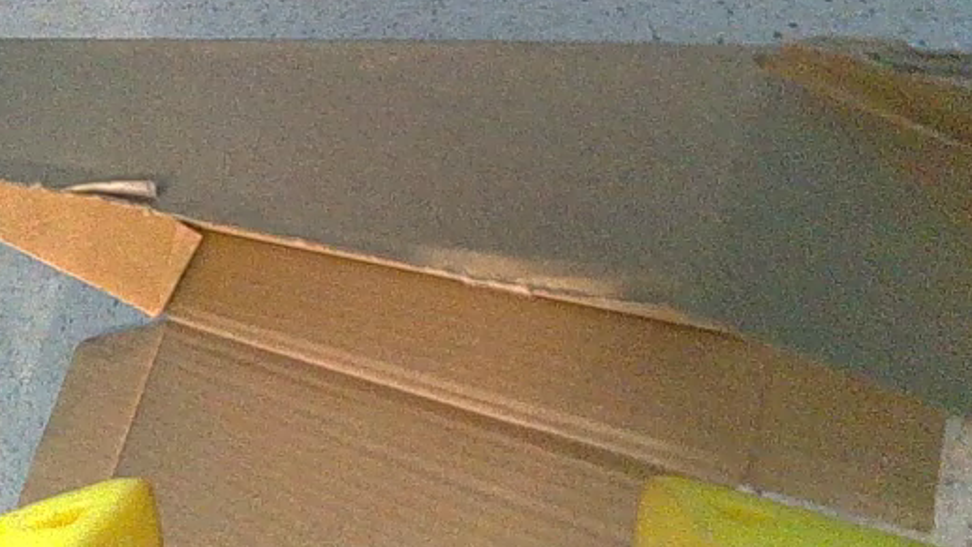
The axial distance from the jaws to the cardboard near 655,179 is 4 centimetres.
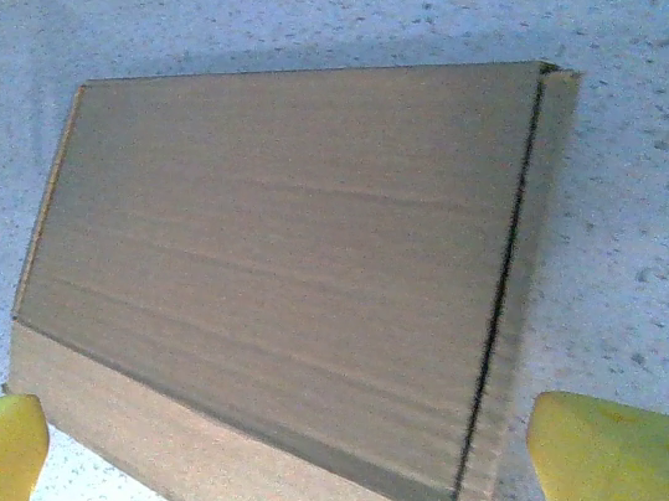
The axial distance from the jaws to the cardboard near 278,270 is 11 centimetres.
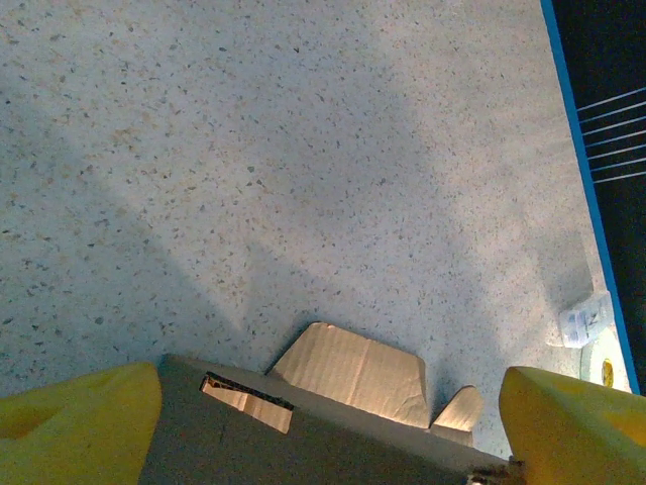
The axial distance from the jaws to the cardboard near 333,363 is 12 centimetres.
